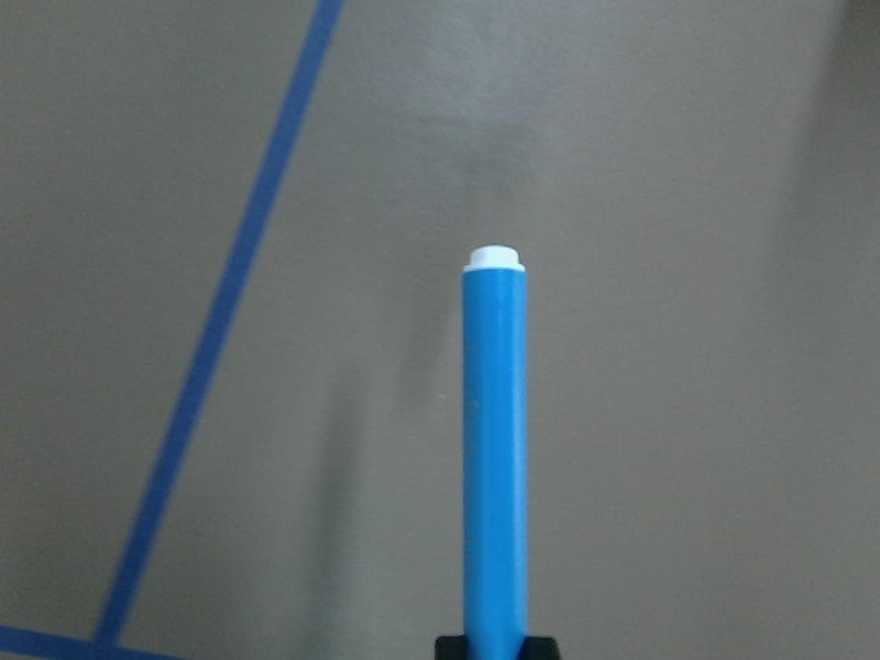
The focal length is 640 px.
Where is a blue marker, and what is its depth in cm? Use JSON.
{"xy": [492, 281], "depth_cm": 14.4}
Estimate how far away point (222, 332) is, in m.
0.27
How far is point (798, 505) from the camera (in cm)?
31.1
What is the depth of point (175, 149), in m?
0.27
